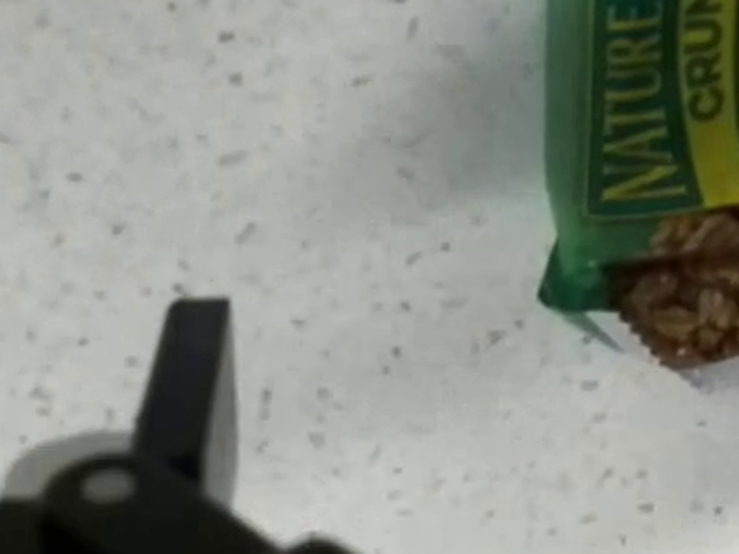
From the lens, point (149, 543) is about 105 mm away.
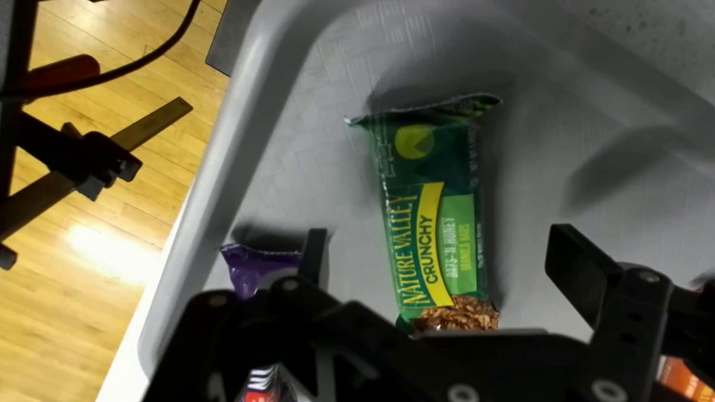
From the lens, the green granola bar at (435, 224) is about 167 mm away.
